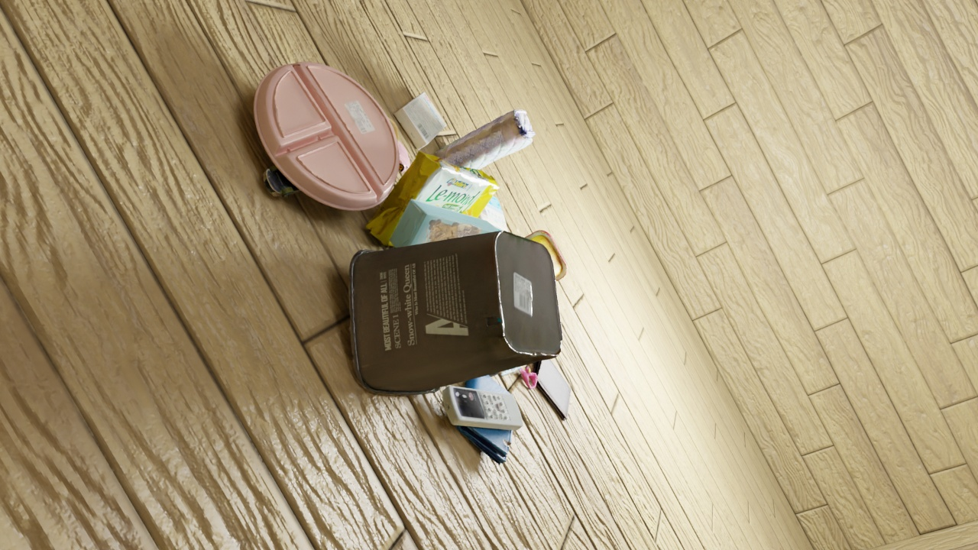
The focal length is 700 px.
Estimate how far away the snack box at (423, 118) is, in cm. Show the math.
Edge pixels: (409, 101), (433, 139)
True size across the view: about 9.2 cm
Size in the image = sqrt((433 - 409)^2 + (139 - 101)^2) = 45 px
Depth = focal length * true size / size in the image = 700 * 9.2 / 45 = 143.1 cm
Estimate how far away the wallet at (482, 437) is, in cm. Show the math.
Edge pixels: (474, 378), (499, 463)
True size across the view: about 14.0 cm
Size in the image = sqrt((499 - 474)^2 + (463 - 378)^2) = 89 px
Depth = focal length * true size / size in the image = 700 * 14.0 / 89 = 110.1 cm
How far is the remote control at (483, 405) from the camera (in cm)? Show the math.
Edge pixels: (443, 405), (520, 411)
True size across the view: about 11.6 cm
Size in the image = sqrt((520 - 443)^2 + (411 - 405)^2) = 77 px
Depth = focal length * true size / size in the image = 700 * 11.6 / 77 = 105.5 cm
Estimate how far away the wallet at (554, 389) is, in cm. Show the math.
Edge pixels: (544, 360), (564, 419)
True size across the view: about 12.3 cm
Size in the image = sqrt((564 - 544)^2 + (419 - 360)^2) = 62 px
Depth = focal length * true size / size in the image = 700 * 12.3 / 62 = 138.9 cm
